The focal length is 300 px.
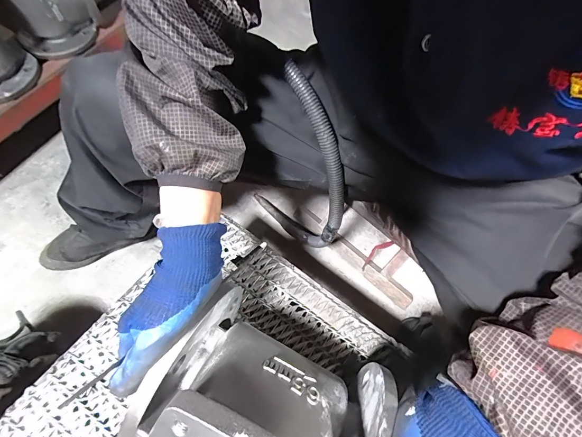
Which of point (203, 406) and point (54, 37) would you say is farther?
point (54, 37)

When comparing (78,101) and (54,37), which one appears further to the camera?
(54,37)

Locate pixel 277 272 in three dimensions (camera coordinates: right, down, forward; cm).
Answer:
(-2.1, 8.3, 46.0)

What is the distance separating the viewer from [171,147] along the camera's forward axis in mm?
233

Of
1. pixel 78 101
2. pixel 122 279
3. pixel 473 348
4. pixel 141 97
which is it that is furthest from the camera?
pixel 122 279

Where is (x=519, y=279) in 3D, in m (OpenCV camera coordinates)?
(0.214, 0.057, 0.281)

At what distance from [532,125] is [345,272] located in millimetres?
518

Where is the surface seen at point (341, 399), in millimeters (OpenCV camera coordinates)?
(46, 167, 277)

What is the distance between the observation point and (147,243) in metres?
0.674

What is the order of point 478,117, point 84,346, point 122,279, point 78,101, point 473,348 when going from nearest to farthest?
point 478,117 → point 473,348 → point 78,101 → point 84,346 → point 122,279

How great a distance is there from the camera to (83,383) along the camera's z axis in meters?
0.388

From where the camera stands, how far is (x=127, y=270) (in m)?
0.656

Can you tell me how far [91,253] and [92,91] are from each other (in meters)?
0.446

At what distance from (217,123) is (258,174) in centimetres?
13.2

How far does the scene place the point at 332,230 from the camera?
46.9 centimetres

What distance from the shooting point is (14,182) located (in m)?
0.728

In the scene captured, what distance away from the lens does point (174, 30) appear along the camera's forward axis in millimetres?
235

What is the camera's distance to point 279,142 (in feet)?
1.189

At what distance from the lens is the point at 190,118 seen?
0.253m

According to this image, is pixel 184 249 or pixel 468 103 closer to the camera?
pixel 468 103

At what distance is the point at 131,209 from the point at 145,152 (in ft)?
0.751

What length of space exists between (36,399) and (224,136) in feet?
1.339

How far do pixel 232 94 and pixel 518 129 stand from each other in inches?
8.79
